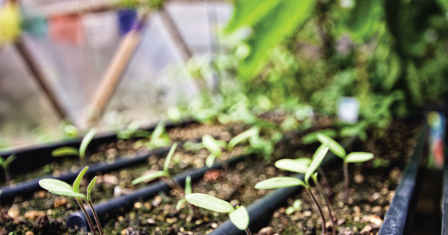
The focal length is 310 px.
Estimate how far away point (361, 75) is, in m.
0.614
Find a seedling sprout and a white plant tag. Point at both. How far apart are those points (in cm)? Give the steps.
Seedling sprout: pixel (345, 157), depth ≈ 23.8 cm
White plant tag: pixel (348, 109), depth ≈ 48.6 cm
Gap across the image ≈ 11.0 cm
Depth gap = 48.6 − 23.8 = 24.8 cm
Total distance = √(gap across the image² + depth gap²) = √(11.0² + 24.8²) = 27.1 cm
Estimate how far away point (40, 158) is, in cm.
38.2
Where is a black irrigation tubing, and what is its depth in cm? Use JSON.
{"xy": [135, 197], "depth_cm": 26.0}
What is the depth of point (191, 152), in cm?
43.3
